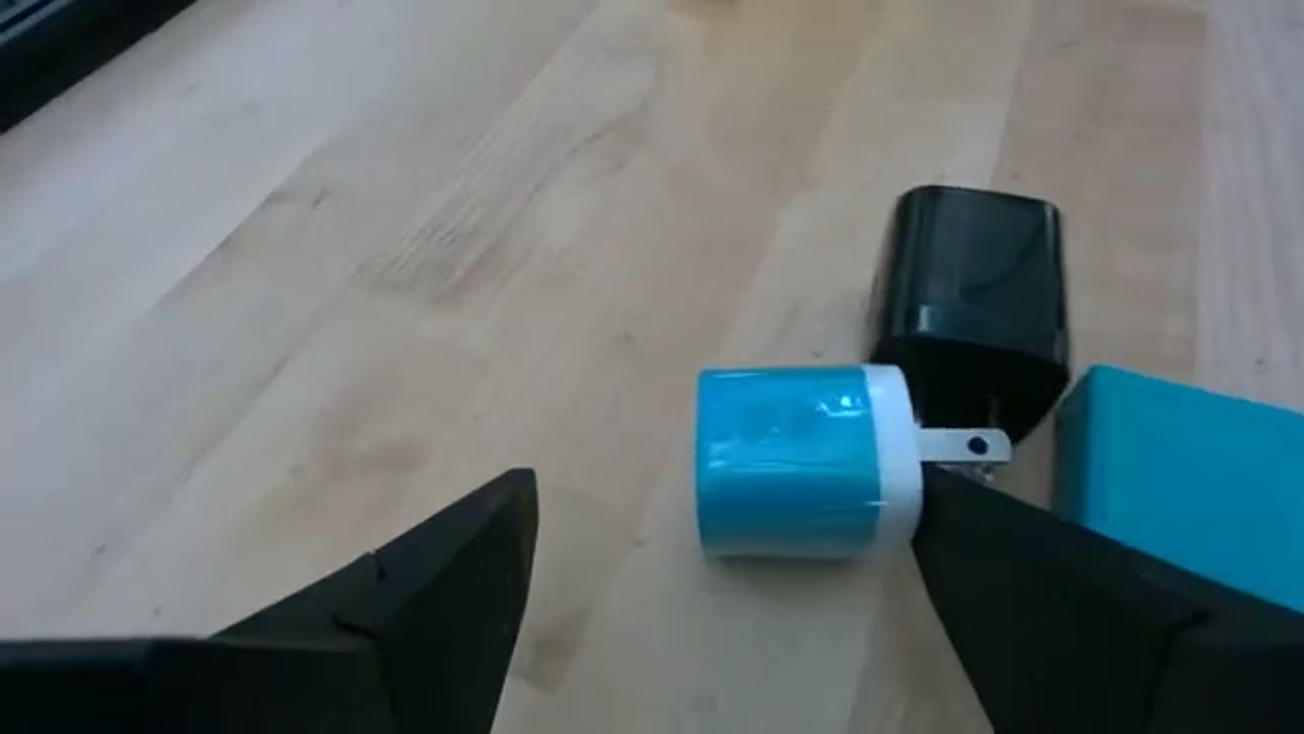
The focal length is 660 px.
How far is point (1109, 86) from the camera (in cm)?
18.9
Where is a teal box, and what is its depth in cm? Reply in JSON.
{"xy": [1170, 463], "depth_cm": 10.9}
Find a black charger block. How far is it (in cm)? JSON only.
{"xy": [970, 306], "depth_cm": 11.2}
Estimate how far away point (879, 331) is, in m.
0.120
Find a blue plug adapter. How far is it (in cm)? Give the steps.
Location: (801, 459)
Edge pixels: (852, 368), (852, 557)
Size in pixels = 557 - 368 = 189 px
Physical size: about 3.1 cm
Distance from the camera = focal length * physical size / size in pixels = 660 * 3.1 / 189 = 10.8 cm
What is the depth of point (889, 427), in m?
0.104
